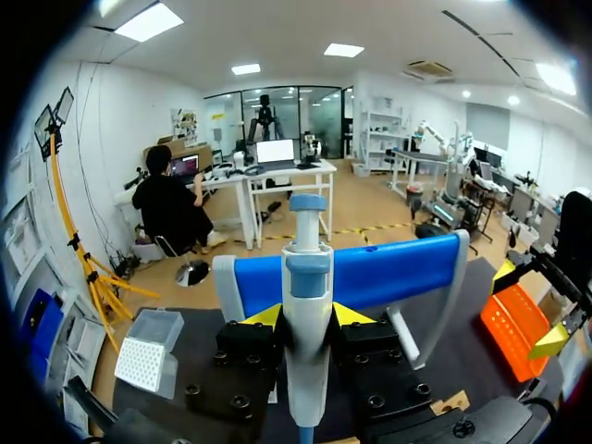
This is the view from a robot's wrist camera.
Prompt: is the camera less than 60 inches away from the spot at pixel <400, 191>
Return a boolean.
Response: False

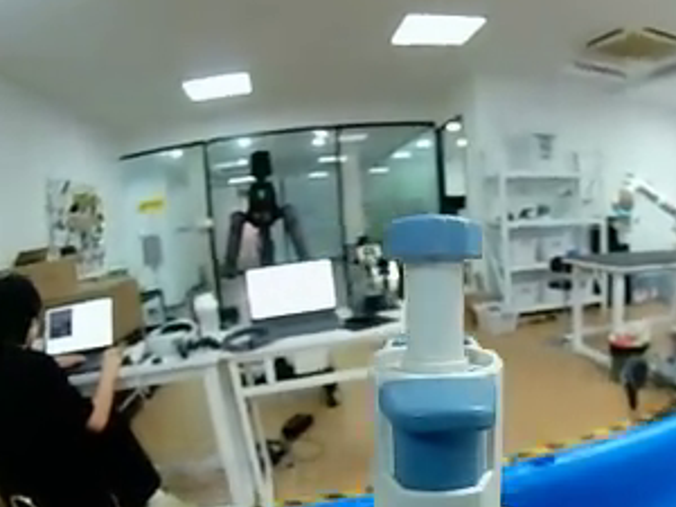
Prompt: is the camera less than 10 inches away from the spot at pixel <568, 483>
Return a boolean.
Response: True

